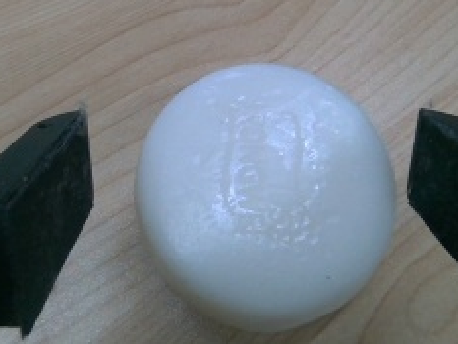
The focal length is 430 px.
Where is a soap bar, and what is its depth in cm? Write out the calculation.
Position in the image: (266, 183)
Opposite edges: (209, 74), (321, 315)
Size in the image = √((321 − 209)² + (315 − 74)²) = 266 px
Physical size ≈ 6.3 cm
Distance from the camera = focal length × physical size ÷ size in the image = 430 × 6.3 ÷ 266 = 10.2 cm
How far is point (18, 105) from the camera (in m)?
0.149
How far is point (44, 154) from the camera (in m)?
0.078
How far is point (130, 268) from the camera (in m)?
0.125
